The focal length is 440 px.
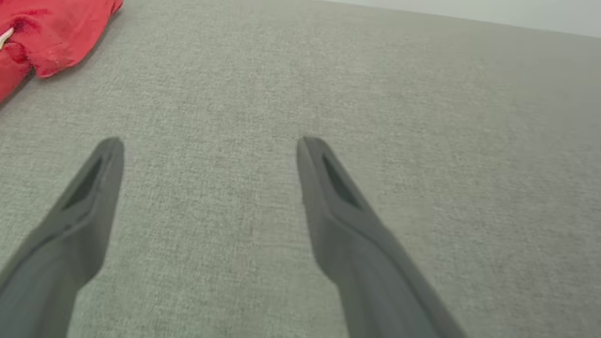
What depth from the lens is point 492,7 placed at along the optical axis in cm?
67.1

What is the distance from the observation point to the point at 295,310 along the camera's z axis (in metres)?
0.186

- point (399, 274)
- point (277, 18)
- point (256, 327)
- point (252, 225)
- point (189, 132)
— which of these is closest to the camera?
point (399, 274)

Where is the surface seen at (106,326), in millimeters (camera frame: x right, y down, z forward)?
(-77, 64, 163)

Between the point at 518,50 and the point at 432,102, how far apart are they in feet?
0.527

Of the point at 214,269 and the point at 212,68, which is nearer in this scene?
the point at 214,269

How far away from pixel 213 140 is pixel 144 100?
0.184 ft

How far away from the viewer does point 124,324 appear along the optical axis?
166 millimetres

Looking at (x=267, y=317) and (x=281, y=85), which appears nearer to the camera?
(x=267, y=317)

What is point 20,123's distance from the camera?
0.722 ft

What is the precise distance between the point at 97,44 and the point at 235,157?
155 millimetres

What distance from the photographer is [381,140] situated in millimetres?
269

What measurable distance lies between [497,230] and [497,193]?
0.027m

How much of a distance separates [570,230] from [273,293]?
0.524 ft

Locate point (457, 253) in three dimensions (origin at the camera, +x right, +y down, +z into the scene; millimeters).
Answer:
(72, 39, 224)

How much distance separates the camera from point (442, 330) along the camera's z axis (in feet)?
0.223

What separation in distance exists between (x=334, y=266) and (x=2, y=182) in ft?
0.614

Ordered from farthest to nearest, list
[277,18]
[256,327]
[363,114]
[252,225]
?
1. [277,18]
2. [363,114]
3. [252,225]
4. [256,327]

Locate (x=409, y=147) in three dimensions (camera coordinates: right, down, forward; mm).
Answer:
(62, -13, 269)

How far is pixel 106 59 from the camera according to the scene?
280 mm

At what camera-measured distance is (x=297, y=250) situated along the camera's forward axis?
205 mm

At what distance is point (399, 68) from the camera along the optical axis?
1.115 feet

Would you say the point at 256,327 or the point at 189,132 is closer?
the point at 256,327
